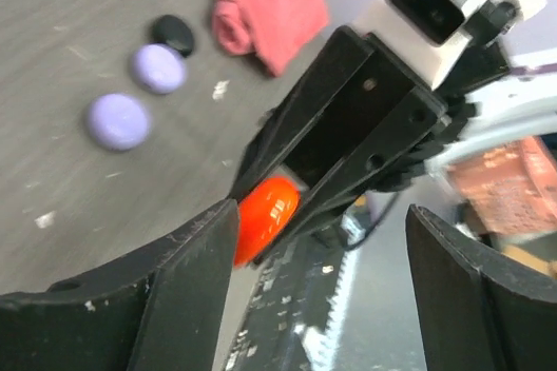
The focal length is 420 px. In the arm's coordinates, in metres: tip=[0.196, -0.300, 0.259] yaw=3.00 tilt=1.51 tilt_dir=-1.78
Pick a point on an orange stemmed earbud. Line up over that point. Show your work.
Orange stemmed earbud: at (266, 211)
Spot straight below the gripper: (70, 317)
Error right in the picture ≈ 0.005 m
Error up in the picture ≈ 0.015 m
Picture right, in the arm's axes = (cos(yaw), sin(yaw)) = (cos(3.00), sin(3.00)) = (-0.990, 0.141)
Picture up, in the arm's axes = (-sin(yaw), cos(yaw)) = (-0.141, -0.990)
Move = error right × picture right + error up × picture up = 0.005 × (-0.990, 0.141) + 0.015 × (-0.141, -0.990) = (-0.007, -0.014) m
New position = tip + move = (0.196, -0.300) + (-0.007, -0.014) = (0.189, -0.314) m
Distance to move = √((-0.007)² + (-0.014)²) = 0.016 m
Lined up before moving (within 0.02 m)? 0.016 < 0.02, so yes
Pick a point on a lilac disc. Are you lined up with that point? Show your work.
Lilac disc: at (118, 121)
Spot straight below the gripper: (70, 317)
Error right in the picture ≈ -0.021 m (measured in the arm's xy plane; from this camera angle, the point appears right of the landing spot)
Error up in the picture ≈ 0.150 m
Picture right, in the arm's axes = (cos(yaw), sin(yaw)) = (cos(3.00), sin(3.00)) = (-0.990, 0.141)
Picture up, in the arm's axes = (-sin(yaw), cos(yaw)) = (-0.141, -0.990)
Move = error right × picture right + error up × picture up = -0.021 × (-0.990, 0.141) + 0.150 × (-0.141, -0.990) = (0.000, -0.151) m
New position = tip + move = (0.196, -0.300) + (0.000, -0.151) = (0.196, -0.451) m
Distance to move = √(0.000² + (-0.151)²) = 0.151 m
Lined up (within 0.02 m)? 0.151 ≥ 0.02, so no
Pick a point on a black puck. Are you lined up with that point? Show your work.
Black puck: at (170, 30)
Spot straight below the gripper: (70, 317)
Error right in the picture ≈ -0.007 m (measured in the arm's xy plane; from this camera angle, the point appears right of the landing spot)
Error up in the picture ≈ 0.282 m
Picture right, in the arm's axes = (cos(yaw), sin(yaw)) = (cos(3.00), sin(3.00)) = (-0.990, 0.141)
Picture up, in the arm's axes = (-sin(yaw), cos(yaw)) = (-0.141, -0.990)
Move = error right × picture right + error up × picture up = -0.007 × (-0.990, 0.141) + 0.282 × (-0.141, -0.990) = (-0.033, -0.280) m
New position = tip + move = (0.196, -0.300) + (-0.033, -0.280) = (0.163, -0.580) m
Distance to move = √((-0.033)² + (-0.280)²) = 0.282 m
Lined up (within 0.02 m)? 0.282 ≥ 0.02, so no
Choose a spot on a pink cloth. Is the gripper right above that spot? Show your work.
Pink cloth: at (270, 11)
Spot straight below the gripper: (70, 317)
Error right in the picture ≈ 0.093 m
Error up in the picture ≈ 0.389 m
Picture right, in the arm's axes = (cos(yaw), sin(yaw)) = (cos(3.00), sin(3.00)) = (-0.990, 0.141)
Picture up, in the arm's axes = (-sin(yaw), cos(yaw)) = (-0.141, -0.990)
Move = error right × picture right + error up × picture up = 0.093 × (-0.990, 0.141) + 0.389 × (-0.141, -0.990) = (-0.147, -0.372) m
New position = tip + move = (0.196, -0.300) + (-0.147, -0.372) = (0.049, -0.672) m
Distance to move = √((-0.147)² + (-0.372)²) = 0.400 m
Lined up (within 0.02 m)? 0.400 ≥ 0.02, so no
